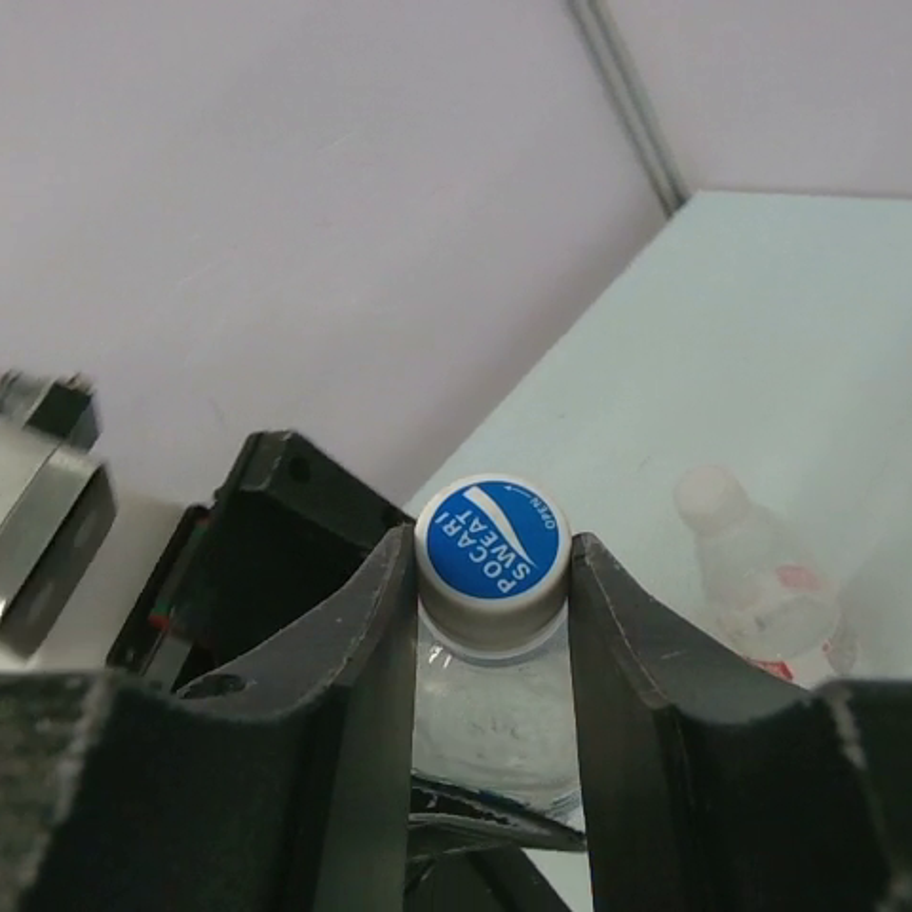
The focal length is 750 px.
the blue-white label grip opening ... 2 centimetres
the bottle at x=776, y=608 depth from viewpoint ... 39 centimetres
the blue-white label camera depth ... 13 centimetres
